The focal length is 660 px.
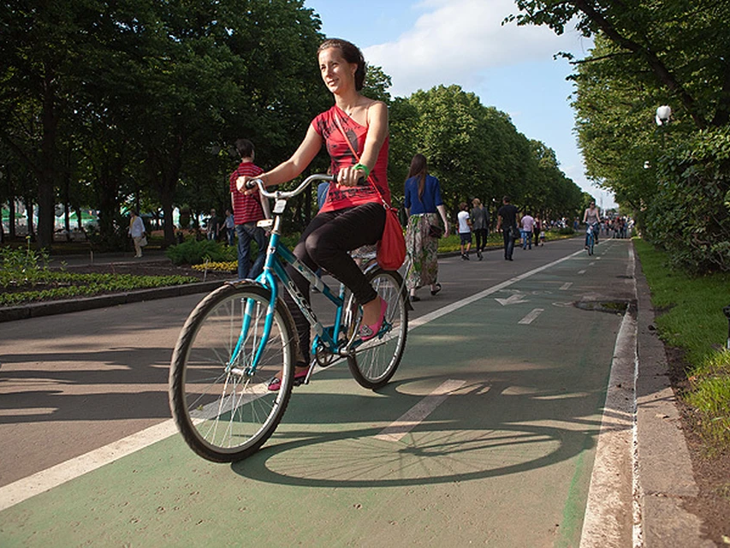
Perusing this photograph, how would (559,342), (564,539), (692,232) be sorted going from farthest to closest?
(692,232), (559,342), (564,539)

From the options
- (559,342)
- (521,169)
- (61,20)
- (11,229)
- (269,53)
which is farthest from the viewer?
(521,169)

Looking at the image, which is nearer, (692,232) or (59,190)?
(692,232)

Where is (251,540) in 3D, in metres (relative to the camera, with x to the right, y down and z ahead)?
(-0.42, 0.97, 2.43)

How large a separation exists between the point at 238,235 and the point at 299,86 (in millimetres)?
26250

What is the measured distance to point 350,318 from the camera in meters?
4.01

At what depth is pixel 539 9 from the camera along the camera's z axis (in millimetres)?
13941

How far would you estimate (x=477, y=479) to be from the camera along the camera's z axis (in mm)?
3030

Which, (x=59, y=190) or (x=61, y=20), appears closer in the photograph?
(x=61, y=20)

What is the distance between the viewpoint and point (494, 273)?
15.2m

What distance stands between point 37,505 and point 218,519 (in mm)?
758

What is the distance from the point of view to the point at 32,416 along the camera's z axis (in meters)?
3.94

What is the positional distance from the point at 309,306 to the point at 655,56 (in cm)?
1275

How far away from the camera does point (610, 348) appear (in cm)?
616

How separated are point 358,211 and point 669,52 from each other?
41.1ft

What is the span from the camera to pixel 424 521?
2.62 metres

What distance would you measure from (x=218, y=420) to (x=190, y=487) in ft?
1.28

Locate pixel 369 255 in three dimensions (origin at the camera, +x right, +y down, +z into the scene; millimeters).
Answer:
(28, -123, 4414)

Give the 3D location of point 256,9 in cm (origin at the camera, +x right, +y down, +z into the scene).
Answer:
(-507, -1233, 3098)

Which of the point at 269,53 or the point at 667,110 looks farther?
the point at 269,53

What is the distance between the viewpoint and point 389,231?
13.0ft

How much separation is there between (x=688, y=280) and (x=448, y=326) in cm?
574

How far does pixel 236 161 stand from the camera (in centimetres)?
3449
